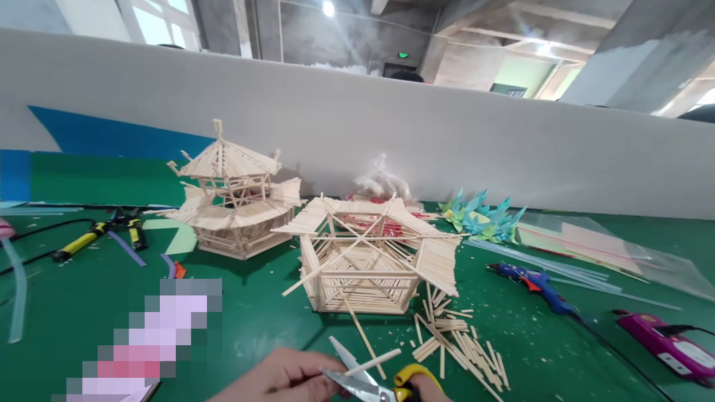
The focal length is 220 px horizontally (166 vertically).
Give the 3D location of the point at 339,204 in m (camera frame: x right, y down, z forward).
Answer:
(-0.036, 0.011, 0.434)

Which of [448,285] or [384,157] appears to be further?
[384,157]

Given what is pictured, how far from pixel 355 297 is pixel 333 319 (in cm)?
5.0

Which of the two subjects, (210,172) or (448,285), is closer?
(448,285)

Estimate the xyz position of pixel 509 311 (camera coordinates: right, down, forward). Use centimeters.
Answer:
(26.2, 25.5, 36.6)

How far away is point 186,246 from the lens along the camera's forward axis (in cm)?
42.0

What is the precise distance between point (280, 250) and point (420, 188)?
18.49 inches

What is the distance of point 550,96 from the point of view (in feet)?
19.952

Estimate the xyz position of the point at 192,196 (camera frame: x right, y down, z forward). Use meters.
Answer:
(-0.327, -0.011, 0.437)

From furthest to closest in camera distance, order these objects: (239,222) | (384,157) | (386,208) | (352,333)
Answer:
(384,157) → (386,208) → (239,222) → (352,333)

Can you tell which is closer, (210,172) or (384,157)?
(210,172)

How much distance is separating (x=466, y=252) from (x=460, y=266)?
0.061 meters

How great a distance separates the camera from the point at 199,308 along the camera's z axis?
309 millimetres

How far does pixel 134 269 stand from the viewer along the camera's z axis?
1.200ft

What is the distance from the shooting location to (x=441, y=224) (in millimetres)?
610

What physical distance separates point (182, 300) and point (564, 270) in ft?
2.436

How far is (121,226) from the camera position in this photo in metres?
0.455

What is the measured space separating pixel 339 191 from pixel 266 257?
326 millimetres

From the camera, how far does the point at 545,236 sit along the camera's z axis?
623 millimetres

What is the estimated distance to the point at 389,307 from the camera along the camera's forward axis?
336mm

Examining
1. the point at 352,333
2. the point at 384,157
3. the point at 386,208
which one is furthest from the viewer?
the point at 384,157

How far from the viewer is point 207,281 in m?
0.327

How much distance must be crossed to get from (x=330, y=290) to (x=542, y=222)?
0.741 meters
